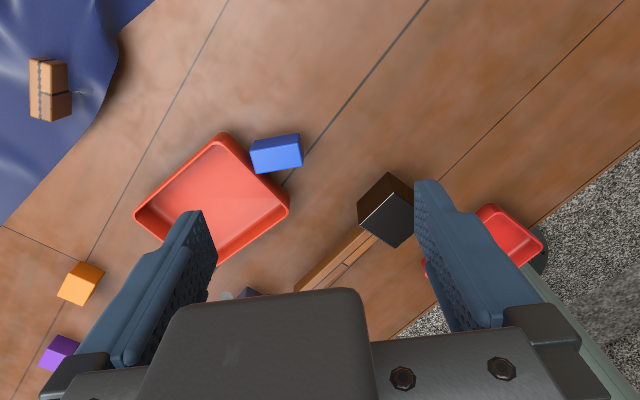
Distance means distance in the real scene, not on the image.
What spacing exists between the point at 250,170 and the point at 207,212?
9.7 centimetres

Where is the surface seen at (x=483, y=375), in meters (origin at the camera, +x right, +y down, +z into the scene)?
(0.029, 0.031, 0.061)

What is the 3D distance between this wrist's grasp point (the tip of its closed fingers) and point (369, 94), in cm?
22.4

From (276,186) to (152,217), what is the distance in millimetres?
150

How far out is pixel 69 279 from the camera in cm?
42.1

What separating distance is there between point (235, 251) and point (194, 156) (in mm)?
119

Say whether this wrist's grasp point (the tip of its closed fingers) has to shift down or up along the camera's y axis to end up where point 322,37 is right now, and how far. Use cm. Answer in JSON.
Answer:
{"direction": "up", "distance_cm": 16.0}

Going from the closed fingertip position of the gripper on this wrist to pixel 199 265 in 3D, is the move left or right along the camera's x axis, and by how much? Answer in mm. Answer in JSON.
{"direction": "left", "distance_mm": 46}

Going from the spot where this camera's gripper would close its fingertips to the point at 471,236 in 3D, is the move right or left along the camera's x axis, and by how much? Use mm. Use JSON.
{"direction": "right", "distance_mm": 53}

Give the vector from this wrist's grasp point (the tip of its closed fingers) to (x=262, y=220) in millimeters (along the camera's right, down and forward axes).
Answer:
(-64, 15, 248)

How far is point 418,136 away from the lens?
36.5 centimetres

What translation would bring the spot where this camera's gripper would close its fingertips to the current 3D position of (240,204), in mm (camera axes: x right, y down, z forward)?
(-89, -5, 241)

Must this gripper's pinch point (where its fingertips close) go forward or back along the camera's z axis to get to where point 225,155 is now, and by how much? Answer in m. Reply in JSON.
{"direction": "forward", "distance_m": 0.211}

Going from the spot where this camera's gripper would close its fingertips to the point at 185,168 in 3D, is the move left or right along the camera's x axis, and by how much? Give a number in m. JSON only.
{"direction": "left", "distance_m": 0.131}

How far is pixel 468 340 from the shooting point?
0.067m

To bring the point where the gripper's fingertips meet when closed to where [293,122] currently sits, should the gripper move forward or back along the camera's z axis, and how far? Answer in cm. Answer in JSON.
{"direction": "forward", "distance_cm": 19.7}

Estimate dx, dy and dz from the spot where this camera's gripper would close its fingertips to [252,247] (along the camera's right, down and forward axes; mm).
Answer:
(-82, 51, 276)

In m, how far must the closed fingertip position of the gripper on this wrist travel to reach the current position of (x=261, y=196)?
0.245

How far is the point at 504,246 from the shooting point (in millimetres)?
435

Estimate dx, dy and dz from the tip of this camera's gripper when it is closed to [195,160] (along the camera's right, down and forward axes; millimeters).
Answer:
(-119, -49, 181)
